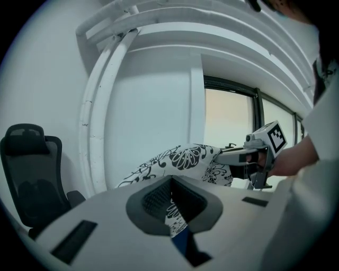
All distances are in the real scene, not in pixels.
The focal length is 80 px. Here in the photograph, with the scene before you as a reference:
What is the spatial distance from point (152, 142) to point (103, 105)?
0.403 metres

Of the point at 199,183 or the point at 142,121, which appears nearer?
the point at 199,183

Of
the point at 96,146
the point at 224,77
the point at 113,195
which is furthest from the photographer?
the point at 224,77

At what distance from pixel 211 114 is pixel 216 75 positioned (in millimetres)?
495

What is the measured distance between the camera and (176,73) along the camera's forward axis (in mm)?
544

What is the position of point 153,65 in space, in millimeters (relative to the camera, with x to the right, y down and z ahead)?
(-145, -617, 567)

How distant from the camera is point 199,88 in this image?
51.3 centimetres

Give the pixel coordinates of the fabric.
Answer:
(186, 161)

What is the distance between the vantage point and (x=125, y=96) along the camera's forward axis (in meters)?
0.594

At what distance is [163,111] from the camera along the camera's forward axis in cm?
55.7

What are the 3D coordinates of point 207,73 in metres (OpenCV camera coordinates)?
(0.441, -0.726, 0.748)

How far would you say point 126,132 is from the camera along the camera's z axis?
1.938 feet

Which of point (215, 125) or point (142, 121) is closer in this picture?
point (142, 121)

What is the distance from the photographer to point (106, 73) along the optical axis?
1.163 ft

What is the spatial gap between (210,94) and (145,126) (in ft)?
2.745

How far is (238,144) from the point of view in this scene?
0.809 meters

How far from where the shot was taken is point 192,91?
0.519 meters

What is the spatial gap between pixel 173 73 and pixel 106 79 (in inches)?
19.27
